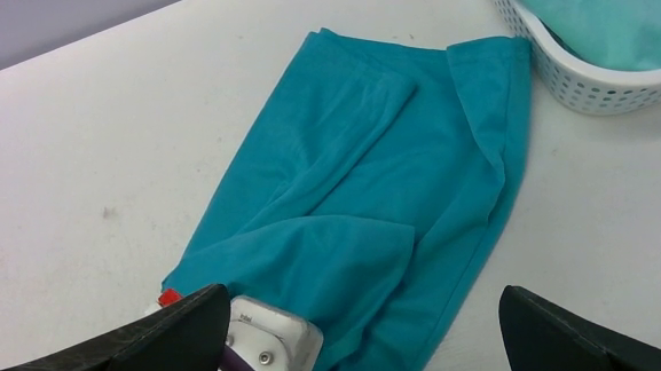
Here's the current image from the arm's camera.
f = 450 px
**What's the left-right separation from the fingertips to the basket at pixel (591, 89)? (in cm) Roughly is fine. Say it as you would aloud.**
right eighteen centimetres

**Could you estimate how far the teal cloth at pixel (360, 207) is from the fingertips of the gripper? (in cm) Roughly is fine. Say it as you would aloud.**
twenty-six centimetres

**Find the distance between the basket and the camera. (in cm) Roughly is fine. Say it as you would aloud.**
thirty-five centimetres

